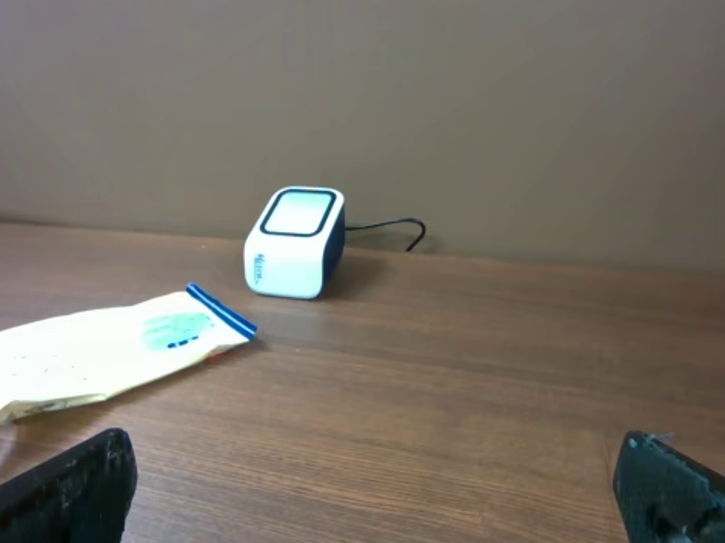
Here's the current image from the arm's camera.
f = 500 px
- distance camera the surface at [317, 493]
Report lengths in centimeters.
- 30.7 centimeters
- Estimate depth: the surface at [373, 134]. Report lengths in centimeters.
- 59.5 centimeters
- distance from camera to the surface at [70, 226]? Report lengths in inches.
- 30.3 inches
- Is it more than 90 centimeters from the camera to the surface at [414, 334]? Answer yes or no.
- No
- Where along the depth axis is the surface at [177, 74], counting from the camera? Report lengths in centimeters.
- 62.7 centimeters
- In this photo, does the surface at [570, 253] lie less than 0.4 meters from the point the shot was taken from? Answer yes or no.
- No
